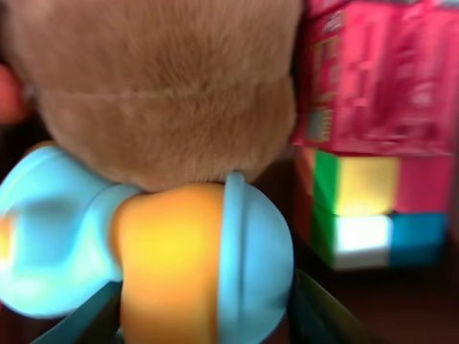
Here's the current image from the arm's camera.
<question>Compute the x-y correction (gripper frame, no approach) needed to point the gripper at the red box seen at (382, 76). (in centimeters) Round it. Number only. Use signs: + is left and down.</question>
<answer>[-5, -6]</answer>
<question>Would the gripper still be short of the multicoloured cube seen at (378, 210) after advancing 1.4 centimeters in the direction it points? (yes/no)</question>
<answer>yes</answer>
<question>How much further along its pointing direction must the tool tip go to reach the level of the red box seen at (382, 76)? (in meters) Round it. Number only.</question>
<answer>0.03</answer>
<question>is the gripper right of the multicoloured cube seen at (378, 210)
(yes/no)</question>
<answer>no</answer>
